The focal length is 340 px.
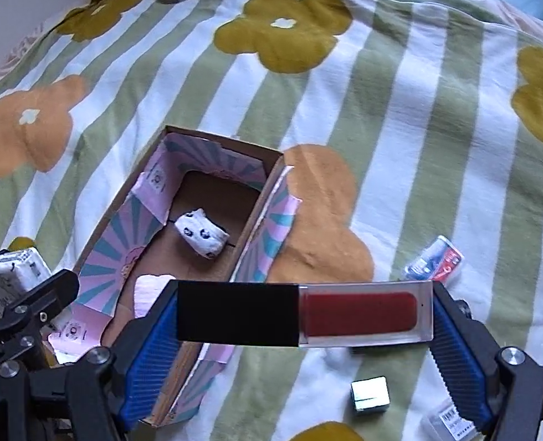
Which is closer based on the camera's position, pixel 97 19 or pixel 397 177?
pixel 397 177

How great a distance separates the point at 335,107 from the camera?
49.6 centimetres

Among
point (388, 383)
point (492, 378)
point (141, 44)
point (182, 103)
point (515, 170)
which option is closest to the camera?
point (492, 378)

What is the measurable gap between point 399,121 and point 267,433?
463 mm

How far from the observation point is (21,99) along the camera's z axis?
21.58 inches

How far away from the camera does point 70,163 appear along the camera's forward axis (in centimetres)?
51.7

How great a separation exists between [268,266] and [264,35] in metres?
0.42

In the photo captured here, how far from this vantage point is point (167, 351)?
94mm

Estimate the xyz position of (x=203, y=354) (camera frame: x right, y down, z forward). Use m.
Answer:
(-0.066, 0.126, 0.296)

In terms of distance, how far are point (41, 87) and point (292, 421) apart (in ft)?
2.62

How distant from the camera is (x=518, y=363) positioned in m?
0.06

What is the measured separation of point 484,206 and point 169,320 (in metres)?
0.45

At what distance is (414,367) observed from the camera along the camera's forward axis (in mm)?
349

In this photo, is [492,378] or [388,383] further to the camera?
[388,383]

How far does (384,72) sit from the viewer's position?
0.48 meters

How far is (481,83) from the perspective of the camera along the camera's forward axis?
458 millimetres

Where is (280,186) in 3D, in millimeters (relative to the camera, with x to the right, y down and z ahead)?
(10, -38, 381)

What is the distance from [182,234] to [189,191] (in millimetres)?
80

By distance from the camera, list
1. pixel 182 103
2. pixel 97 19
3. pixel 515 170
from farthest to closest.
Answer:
pixel 97 19 > pixel 182 103 > pixel 515 170

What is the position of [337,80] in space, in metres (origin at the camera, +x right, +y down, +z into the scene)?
(0.103, -0.222, 0.499)

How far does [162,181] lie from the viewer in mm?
436

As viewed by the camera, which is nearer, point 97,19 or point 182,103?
point 182,103

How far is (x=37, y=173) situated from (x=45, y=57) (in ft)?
1.23
